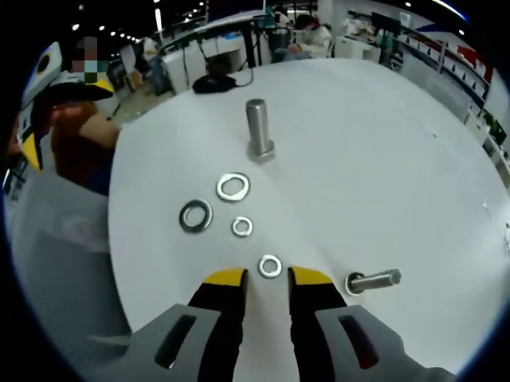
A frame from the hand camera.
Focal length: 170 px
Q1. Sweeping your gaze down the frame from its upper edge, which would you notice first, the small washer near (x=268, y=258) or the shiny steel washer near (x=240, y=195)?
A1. the shiny steel washer

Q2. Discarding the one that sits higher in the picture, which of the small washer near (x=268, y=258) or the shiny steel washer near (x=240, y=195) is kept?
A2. the small washer

